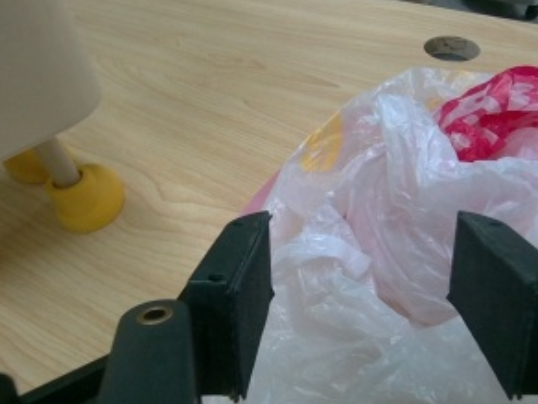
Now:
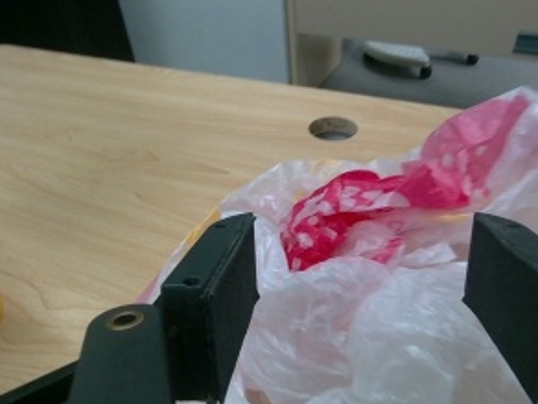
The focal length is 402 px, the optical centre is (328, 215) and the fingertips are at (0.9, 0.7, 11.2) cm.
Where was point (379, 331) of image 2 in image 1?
out of view
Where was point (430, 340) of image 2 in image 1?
out of view
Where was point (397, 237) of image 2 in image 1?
out of view
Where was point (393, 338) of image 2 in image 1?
out of view
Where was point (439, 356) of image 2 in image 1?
out of view
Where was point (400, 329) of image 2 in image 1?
out of view
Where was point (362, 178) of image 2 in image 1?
[535, 74]
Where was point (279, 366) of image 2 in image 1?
[430, 270]
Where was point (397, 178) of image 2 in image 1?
out of view
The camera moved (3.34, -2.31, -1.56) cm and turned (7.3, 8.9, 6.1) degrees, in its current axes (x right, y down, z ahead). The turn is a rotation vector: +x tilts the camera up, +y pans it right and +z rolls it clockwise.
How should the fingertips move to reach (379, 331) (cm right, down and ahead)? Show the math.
In image 1: out of view, so can't triangulate
Estimated depth ≈ 13.2 cm
Right of the camera = (x - centre x) * depth / focal length = (379 - 328) * 13.2 / 402 = 1.7 cm
Down from the camera = (y - centre y) * depth / focal length = (331 - 215) * 13.2 / 402 = 3.8 cm
Offset = (right, down, depth) - fingertips = (1.7, 3.8, 13.2) - (0.9, 0.7, 11.2) = (0.8, 3.1, 2.0) cm
Would the fingertips close on that exact spot? no
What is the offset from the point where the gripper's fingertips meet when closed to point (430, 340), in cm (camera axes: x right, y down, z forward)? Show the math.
In image 1: out of view, so can't triangulate
Estimated depth ≈ 12.6 cm
Right of the camera = (x - centre x) * depth / focal length = (430 - 328) * 12.6 / 402 = 3.2 cm
Down from the camera = (y - centre y) * depth / focal length = (340 - 215) * 12.6 / 402 = 3.9 cm
Offset = (right, down, depth) - fingertips = (3.2, 3.9, 12.6) - (0.9, 0.7, 11.2) = (2.3, 3.2, 1.4) cm
Would the fingertips close on that exact spot? no
